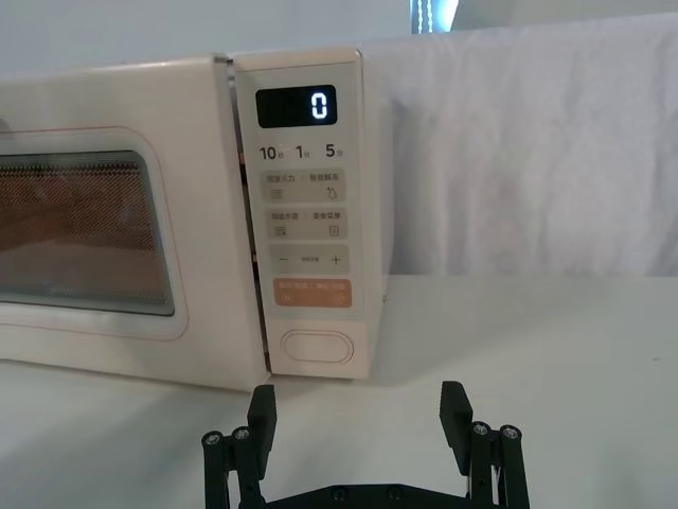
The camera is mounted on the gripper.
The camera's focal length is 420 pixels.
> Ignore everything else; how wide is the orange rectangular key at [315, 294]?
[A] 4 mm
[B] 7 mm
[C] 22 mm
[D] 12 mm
[C] 22 mm
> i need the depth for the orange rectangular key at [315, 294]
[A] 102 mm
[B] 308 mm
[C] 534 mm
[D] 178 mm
[B] 308 mm
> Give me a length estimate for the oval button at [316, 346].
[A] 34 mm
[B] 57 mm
[B] 57 mm
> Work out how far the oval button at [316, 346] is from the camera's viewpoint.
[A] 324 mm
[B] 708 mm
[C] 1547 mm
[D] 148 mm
[A] 324 mm
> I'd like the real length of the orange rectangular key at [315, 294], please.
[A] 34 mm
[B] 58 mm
[B] 58 mm
